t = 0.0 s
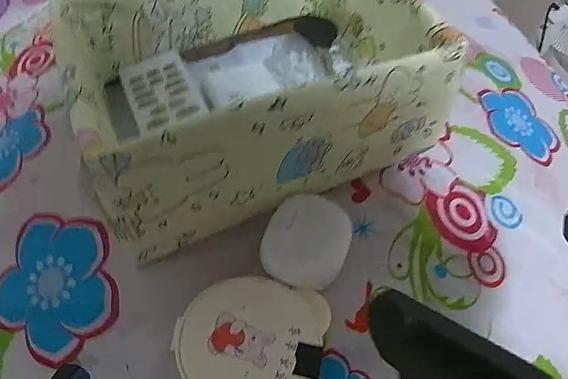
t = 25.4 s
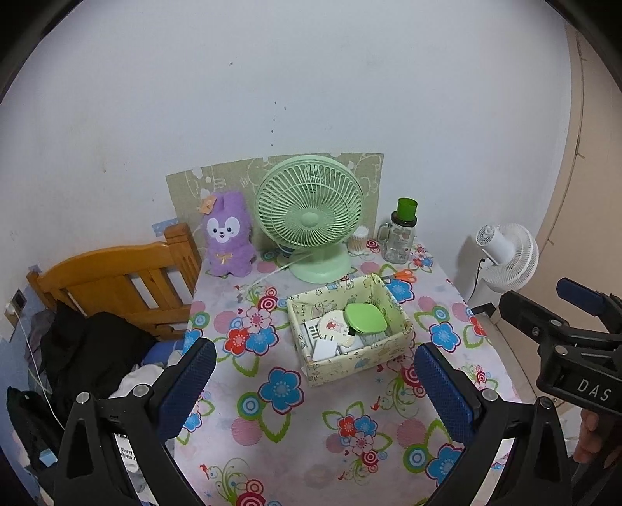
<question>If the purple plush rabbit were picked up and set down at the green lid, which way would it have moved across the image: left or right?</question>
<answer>right</answer>
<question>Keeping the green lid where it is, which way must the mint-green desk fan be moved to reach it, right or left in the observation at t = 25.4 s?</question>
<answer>right</answer>
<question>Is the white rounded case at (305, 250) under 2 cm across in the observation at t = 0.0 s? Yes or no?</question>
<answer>no</answer>
